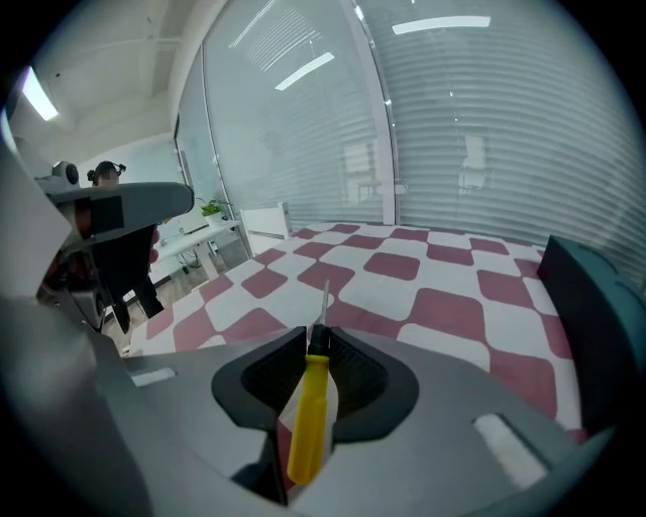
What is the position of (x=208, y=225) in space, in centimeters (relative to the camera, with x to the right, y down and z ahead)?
(-88.4, -23.2, 101.3)

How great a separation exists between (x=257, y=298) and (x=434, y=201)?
41.5cm

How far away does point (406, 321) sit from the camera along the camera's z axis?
137 mm

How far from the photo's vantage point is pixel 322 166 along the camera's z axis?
1.404 feet

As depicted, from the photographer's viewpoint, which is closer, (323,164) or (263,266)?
(263,266)

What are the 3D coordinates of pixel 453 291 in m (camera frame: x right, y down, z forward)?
(0.164, 0.045, 0.152)

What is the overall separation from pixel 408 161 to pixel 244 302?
17.11 inches

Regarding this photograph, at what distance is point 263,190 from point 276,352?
2.375ft

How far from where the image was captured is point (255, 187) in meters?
0.678

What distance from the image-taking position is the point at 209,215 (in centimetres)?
75.3

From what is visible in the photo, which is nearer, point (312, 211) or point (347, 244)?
point (347, 244)

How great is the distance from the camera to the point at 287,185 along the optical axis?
552mm

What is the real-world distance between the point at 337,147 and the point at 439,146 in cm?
25.8

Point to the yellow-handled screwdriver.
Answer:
(311,425)

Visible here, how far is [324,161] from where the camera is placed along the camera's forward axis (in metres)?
0.416

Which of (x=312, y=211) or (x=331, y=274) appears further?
(x=312, y=211)

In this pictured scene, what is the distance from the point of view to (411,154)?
282 mm

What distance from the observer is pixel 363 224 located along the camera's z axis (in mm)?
417
